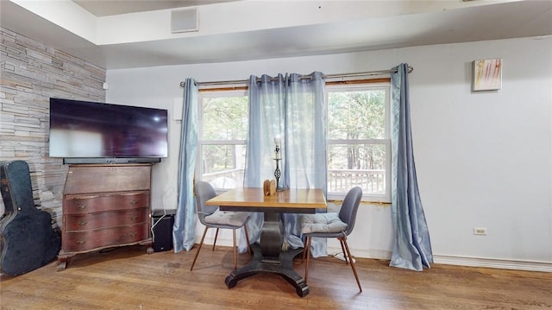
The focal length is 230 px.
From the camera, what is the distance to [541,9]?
6.07 ft

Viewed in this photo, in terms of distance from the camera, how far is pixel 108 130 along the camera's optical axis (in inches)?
100

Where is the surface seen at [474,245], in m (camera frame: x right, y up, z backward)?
(2.07, -0.94, -2.37)

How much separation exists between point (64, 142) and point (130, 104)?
95cm

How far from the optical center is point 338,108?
8.77ft

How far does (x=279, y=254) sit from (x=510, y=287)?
2.00 meters

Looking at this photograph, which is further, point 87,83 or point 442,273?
point 87,83

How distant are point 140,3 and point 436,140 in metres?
3.30

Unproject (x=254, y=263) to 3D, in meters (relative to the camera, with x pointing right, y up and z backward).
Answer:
(-0.19, -0.99, -2.09)

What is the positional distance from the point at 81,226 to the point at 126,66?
203cm

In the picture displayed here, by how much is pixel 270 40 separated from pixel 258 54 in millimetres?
362

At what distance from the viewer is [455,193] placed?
241cm

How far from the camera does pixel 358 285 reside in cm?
195

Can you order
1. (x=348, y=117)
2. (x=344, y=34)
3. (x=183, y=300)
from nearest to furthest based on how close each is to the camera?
(x=183, y=300) < (x=344, y=34) < (x=348, y=117)

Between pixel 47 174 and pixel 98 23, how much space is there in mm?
1726

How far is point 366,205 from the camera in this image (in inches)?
102

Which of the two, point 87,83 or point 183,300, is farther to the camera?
point 87,83

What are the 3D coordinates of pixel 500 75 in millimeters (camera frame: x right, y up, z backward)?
(2259, 798, -2295)

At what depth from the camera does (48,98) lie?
2.49m

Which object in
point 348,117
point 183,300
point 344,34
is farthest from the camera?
point 348,117

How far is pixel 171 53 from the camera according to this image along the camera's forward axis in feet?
8.60

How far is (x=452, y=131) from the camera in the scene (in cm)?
241

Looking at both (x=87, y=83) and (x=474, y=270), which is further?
(x=87, y=83)
